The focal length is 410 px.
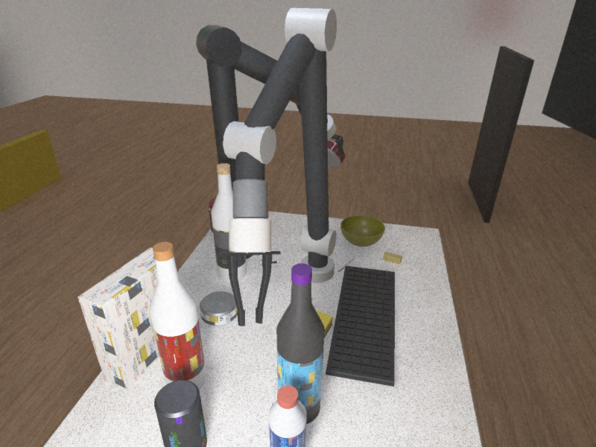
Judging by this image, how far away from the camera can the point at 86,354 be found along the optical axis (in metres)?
1.737

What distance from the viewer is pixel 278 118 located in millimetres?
729

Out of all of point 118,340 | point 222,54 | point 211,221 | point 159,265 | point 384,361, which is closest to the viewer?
point 159,265

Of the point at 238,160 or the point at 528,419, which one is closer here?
the point at 238,160

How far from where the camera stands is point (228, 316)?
35.59 inches

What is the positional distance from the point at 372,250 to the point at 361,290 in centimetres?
21.2

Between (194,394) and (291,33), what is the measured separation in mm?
607

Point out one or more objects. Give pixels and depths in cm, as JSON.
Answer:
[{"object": "keyboard", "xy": [364, 328], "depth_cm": 88.9}, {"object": "bowl", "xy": [362, 229], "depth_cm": 125.8}, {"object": "bottle", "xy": [287, 419], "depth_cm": 58.4}, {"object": "can", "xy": [180, 415], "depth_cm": 58.5}]

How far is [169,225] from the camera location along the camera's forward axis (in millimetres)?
2696

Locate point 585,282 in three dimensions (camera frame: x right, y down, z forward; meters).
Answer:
(1.549, 0.319, 2.210)

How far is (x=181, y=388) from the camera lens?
62.1cm

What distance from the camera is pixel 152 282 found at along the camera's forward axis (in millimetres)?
758

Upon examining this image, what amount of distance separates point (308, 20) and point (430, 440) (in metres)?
0.731

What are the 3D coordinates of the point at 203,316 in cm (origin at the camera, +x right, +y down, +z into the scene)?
(-21.0, 20.6, 90.8)

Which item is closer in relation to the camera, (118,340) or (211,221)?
(118,340)

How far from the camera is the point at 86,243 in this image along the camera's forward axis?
8.162 ft

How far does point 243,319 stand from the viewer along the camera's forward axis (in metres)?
0.714

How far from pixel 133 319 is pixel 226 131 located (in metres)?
0.374
